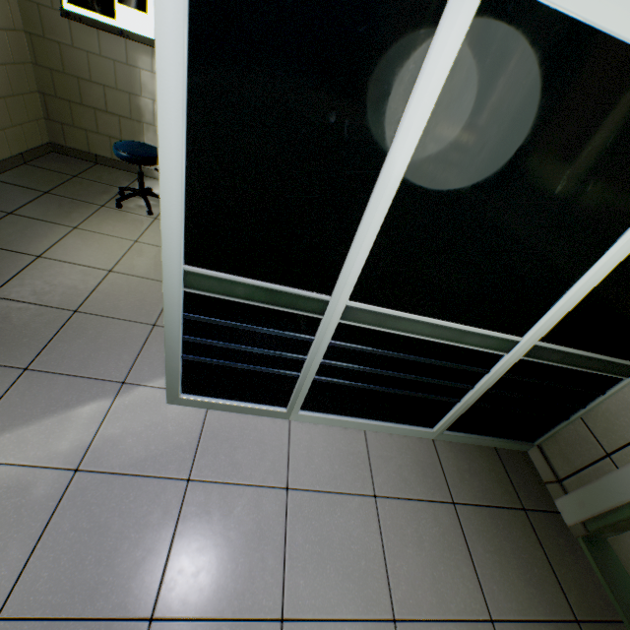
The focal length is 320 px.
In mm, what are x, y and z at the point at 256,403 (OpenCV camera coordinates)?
(-351, 528, 1889)

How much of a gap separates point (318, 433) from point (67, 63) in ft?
14.3

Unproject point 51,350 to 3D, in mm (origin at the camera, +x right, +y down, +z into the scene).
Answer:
(-1562, 213, 1869)

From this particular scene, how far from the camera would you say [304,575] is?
1409mm

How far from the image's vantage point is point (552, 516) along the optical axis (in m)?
1.97

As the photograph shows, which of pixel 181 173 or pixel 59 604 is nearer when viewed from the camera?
pixel 181 173

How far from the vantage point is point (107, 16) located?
2930 mm

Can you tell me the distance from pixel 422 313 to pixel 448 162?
0.65 m

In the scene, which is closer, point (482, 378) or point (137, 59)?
point (482, 378)

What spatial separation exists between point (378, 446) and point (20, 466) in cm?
183

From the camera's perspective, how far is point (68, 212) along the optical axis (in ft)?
9.62

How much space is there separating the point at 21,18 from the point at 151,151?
171 cm

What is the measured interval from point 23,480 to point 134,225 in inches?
93.2

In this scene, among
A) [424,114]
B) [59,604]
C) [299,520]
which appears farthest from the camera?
[299,520]

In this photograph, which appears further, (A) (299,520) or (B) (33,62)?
(B) (33,62)

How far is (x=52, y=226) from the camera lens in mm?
2713

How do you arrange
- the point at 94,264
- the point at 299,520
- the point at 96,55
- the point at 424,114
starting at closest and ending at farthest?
1. the point at 424,114
2. the point at 299,520
3. the point at 94,264
4. the point at 96,55

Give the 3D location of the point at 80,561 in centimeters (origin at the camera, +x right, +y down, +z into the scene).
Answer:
(-93, 97, 125)

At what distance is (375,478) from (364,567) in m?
0.43

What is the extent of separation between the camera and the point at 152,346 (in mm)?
2084

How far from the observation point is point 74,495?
4.57 ft

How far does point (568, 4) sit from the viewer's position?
0.78 metres

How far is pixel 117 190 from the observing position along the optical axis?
3.48 m
